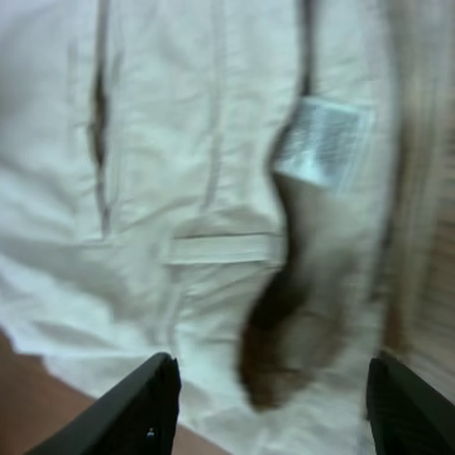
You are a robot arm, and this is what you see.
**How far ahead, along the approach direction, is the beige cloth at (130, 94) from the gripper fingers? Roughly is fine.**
14cm

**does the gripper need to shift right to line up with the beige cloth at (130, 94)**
no

